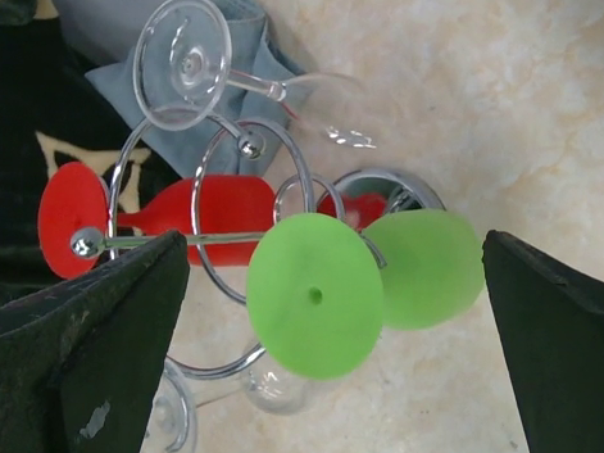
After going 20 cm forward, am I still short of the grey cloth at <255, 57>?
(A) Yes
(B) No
(A)
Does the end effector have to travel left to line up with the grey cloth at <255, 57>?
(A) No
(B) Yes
(B)
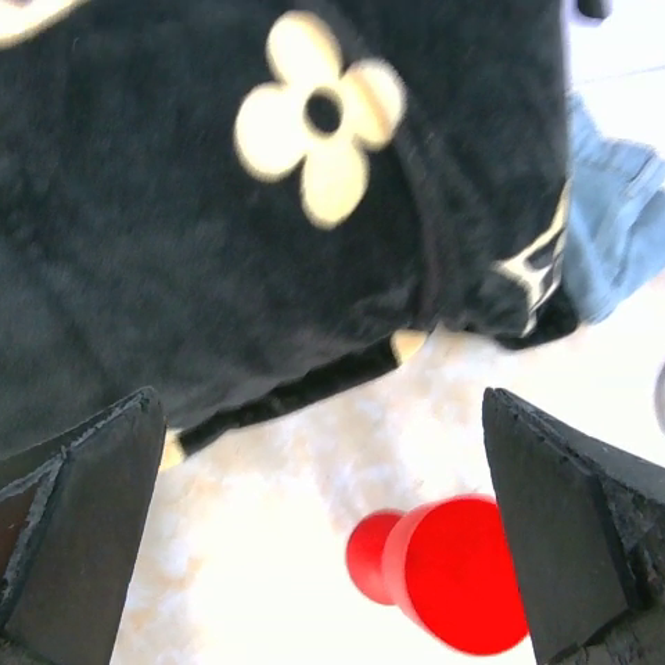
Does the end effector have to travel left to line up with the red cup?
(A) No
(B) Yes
(A)
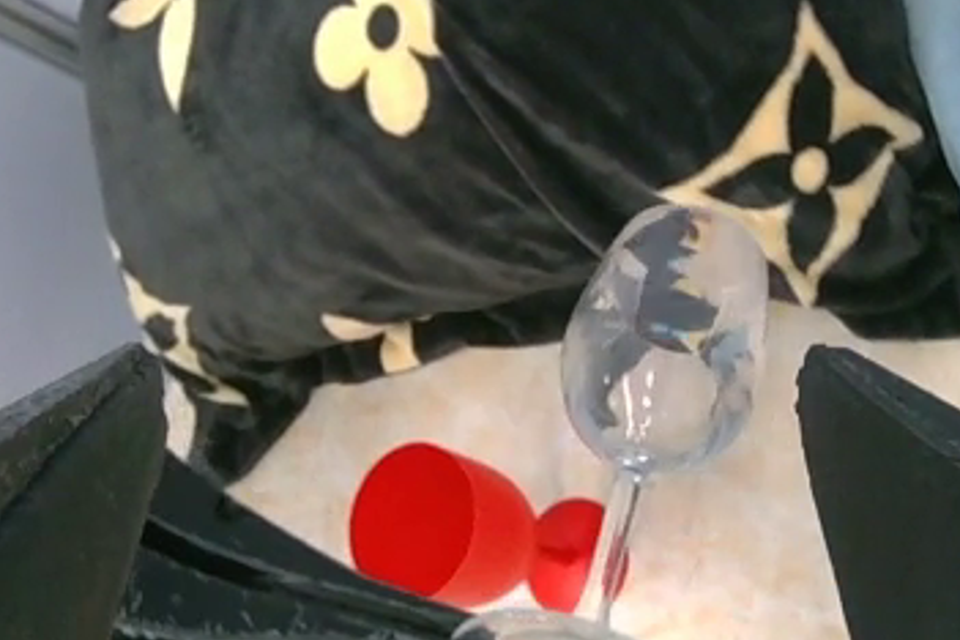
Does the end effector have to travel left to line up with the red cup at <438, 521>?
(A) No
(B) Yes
(B)
